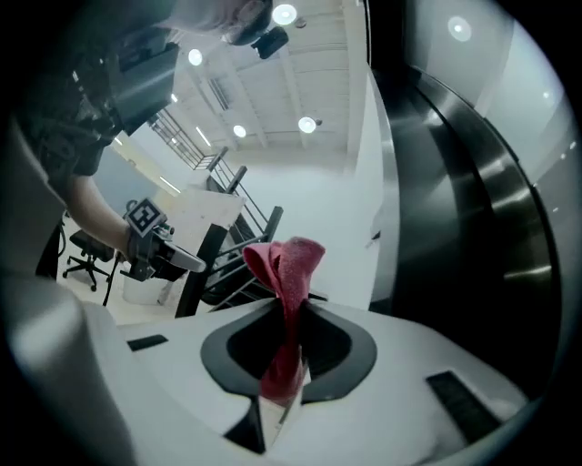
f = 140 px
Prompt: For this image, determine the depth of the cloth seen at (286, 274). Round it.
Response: 0.1m.

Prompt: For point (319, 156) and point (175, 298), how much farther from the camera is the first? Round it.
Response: 2.9m.

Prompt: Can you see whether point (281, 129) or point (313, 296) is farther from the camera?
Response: Point (281, 129).

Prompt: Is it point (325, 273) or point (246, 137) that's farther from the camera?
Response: Point (246, 137).

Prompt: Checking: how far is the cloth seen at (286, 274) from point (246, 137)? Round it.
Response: 6.3m.

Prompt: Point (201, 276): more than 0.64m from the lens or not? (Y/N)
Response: Y.

